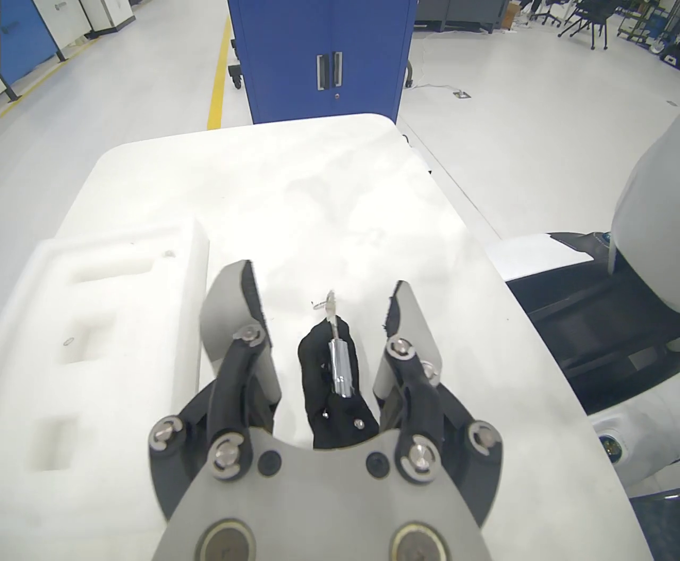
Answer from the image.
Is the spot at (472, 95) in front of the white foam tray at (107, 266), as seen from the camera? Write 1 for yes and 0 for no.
0
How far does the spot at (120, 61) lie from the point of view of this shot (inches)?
~110.7 in
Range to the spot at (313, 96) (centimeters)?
~96.1 cm
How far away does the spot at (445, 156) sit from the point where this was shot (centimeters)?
~156.0 cm
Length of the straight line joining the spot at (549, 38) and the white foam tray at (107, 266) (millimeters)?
~5860 mm
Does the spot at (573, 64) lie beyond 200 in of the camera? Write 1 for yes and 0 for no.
0
